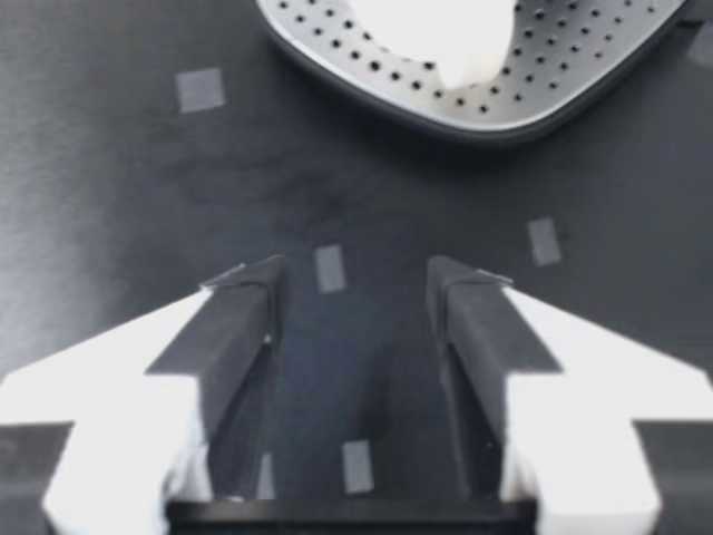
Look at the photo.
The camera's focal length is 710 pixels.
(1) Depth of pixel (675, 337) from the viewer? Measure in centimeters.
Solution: 28.2 centimeters
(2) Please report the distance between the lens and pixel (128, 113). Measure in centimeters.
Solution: 31.2 centimeters
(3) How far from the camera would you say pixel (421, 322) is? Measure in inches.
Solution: 11.4 inches
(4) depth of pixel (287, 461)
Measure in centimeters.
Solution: 28.2 centimeters
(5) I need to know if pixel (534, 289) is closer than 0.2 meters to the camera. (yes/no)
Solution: No
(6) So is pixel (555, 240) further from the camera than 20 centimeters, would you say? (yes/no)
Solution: Yes
